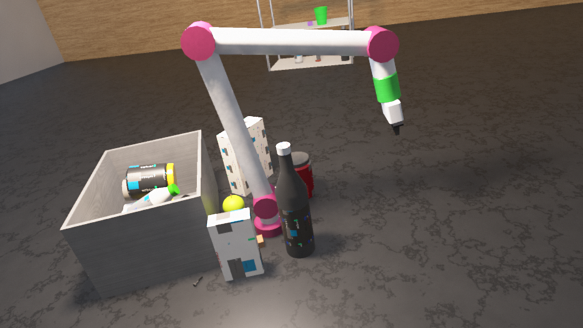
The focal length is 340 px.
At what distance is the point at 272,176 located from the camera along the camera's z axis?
1228 mm

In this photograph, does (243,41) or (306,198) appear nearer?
(243,41)

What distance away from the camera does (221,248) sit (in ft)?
2.573

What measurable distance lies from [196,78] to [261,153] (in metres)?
1.726

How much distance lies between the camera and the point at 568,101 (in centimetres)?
141.1

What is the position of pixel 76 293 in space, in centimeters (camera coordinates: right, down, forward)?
(-54.3, 32.8, 87.0)

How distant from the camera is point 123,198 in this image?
1.111 meters

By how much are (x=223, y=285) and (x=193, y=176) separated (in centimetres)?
46.4

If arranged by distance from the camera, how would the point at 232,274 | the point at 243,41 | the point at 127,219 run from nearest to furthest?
the point at 243,41
the point at 127,219
the point at 232,274

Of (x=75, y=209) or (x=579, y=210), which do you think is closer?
(x=75, y=209)

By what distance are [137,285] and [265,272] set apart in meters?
0.316

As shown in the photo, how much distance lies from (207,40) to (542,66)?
1866 millimetres

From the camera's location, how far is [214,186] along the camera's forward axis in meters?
1.113

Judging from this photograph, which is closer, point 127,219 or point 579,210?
point 127,219

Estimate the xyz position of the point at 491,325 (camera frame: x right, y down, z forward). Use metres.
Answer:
(0.375, 0.303, 0.647)

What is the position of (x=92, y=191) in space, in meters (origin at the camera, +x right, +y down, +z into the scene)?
(-0.524, 0.073, 0.910)

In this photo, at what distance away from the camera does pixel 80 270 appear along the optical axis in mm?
944

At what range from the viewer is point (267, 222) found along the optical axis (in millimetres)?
942

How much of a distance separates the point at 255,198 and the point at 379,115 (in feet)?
2.857

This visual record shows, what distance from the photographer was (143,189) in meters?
0.877

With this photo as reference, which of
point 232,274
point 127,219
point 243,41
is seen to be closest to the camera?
point 243,41

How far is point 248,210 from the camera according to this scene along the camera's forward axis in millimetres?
779

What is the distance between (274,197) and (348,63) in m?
1.740
